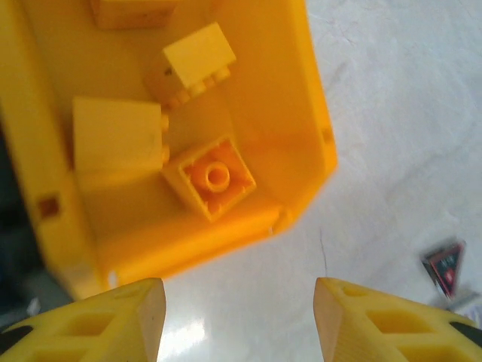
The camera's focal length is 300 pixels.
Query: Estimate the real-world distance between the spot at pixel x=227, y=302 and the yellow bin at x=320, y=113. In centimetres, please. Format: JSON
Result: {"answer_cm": 14.1}
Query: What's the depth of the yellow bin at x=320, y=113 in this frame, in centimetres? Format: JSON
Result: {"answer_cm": 13.4}
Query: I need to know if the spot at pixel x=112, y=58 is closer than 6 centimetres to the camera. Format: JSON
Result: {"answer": false}
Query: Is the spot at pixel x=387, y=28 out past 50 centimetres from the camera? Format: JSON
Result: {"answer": false}
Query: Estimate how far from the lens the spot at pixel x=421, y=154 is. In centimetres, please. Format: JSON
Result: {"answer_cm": 29.6}
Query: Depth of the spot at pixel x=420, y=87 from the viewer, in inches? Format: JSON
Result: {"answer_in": 11.5}
